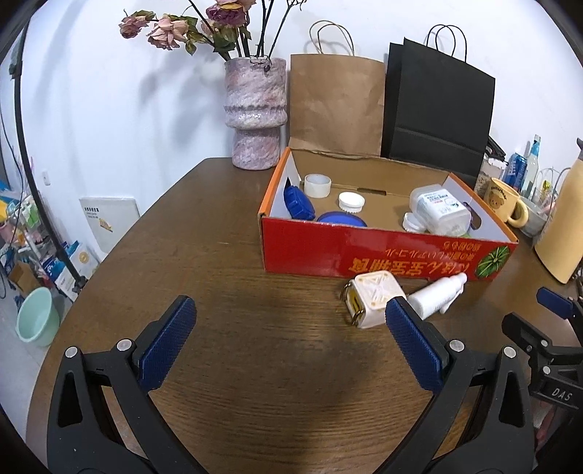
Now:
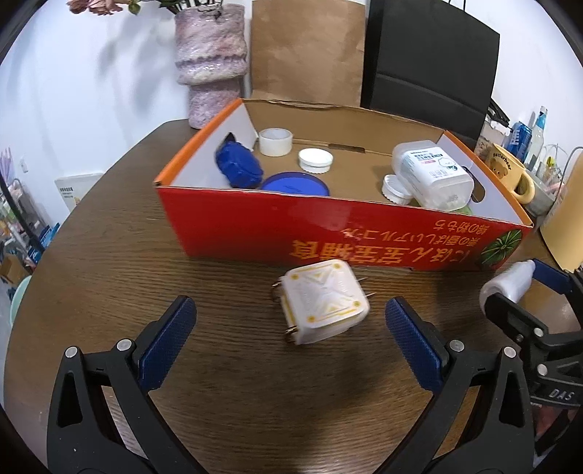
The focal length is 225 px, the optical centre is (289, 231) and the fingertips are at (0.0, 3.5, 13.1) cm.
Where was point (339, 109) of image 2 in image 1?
[367, 159]
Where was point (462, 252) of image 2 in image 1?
[463, 265]
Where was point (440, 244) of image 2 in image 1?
[447, 259]
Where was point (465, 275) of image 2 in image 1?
[469, 283]
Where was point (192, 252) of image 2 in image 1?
[271, 268]
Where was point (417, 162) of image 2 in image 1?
[429, 203]
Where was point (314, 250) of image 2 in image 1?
[365, 265]
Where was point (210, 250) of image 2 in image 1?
[288, 267]
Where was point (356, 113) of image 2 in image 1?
[380, 162]
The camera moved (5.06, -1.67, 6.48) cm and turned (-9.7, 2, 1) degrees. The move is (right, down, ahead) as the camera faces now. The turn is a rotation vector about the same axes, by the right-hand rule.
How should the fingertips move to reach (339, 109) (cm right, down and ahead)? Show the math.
Same point in image 1: (367, 159)
Lens distortion: too large to triangulate
Depth ≈ 27.5 cm
Right of the camera ≈ 6.9 cm
Down from the camera ≈ -17.0 cm
Offset = (right, down, depth) - fingertips = (6.9, -17.0, 27.5) - (0.0, 3.5, 13.1) = (6.9, -20.5, 14.4) cm
Between the fingers? no
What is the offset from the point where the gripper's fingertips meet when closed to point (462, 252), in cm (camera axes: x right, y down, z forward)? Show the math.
Same point in image 1: (463, 265)
Lens distortion: too large to triangulate
Depth ≈ 14.4 cm
Right of the camera ≈ 14.1 cm
Down from the camera ≈ 1.7 cm
Offset = (right, down, depth) - fingertips = (14.1, 1.7, 14.4) - (0.0, 3.5, 13.1) = (14.1, -1.8, 1.3) cm
Between the fingers? no
